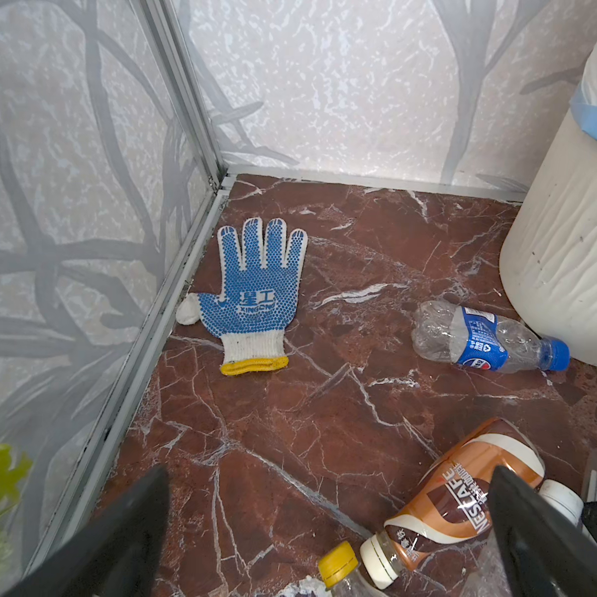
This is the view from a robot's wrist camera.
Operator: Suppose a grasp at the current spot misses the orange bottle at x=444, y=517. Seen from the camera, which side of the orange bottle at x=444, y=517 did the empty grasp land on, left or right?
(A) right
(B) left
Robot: (B) left
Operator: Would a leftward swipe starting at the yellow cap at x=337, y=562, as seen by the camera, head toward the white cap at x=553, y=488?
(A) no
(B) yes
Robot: (A) no
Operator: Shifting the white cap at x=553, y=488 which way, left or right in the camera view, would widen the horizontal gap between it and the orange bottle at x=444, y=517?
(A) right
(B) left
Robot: (A) right
